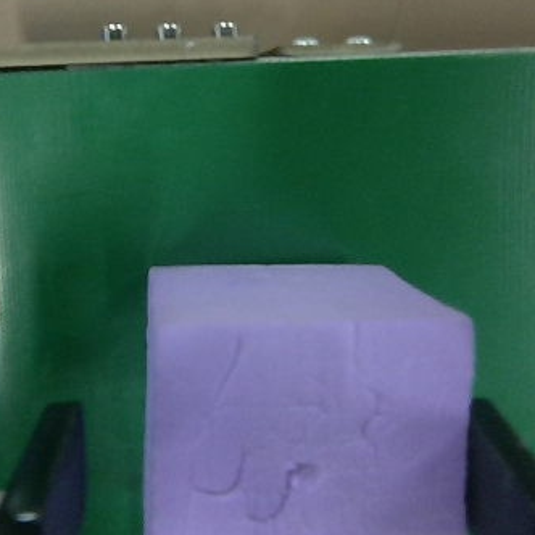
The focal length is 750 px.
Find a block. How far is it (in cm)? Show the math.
Pixel: (308, 405)
Edge pixels: (145, 407), (469, 407)
Size in the image = 469 - 145 = 324 px
Physical size ~ 6.2 cm
Depth = focal length * physical size / size in the image = 750 * 6.2 / 324 = 14.4 cm
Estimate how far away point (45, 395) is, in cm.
18.5
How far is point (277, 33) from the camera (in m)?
0.256
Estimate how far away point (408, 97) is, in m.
0.191
